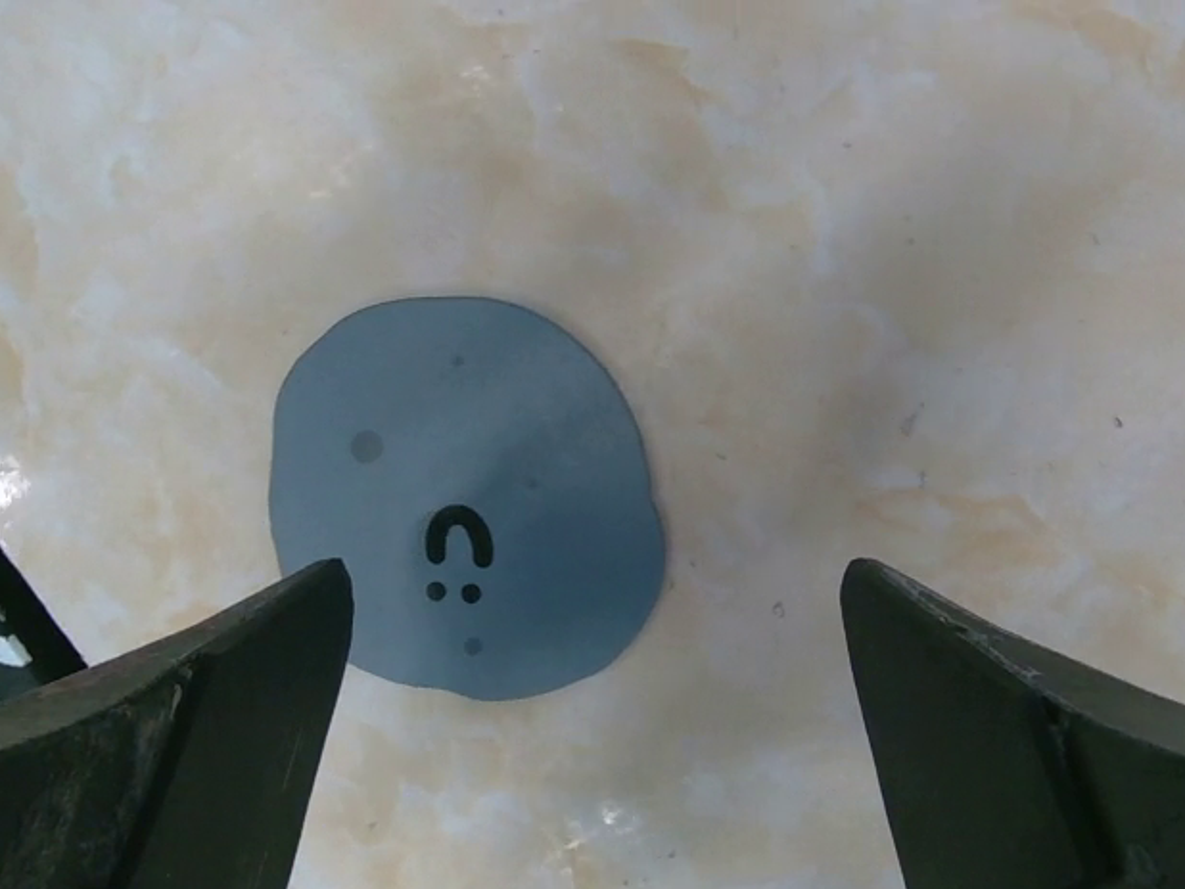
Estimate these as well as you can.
Prompt: In the real world, how wide is the grey-blue coaster?
Response: 3 inches

Prompt: What's the depth to the grey-blue coaster?
Response: 7 inches

